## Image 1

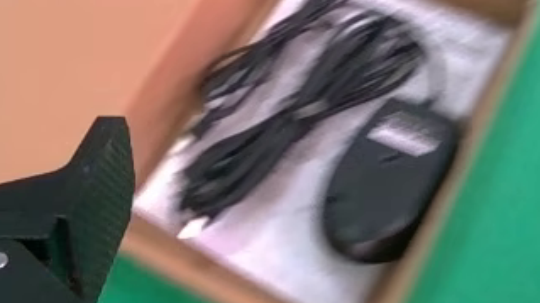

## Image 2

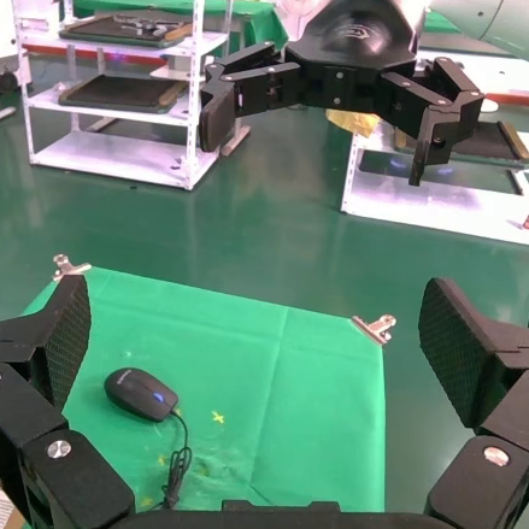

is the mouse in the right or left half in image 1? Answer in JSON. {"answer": "right"}
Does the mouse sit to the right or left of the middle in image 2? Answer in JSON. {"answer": "left"}
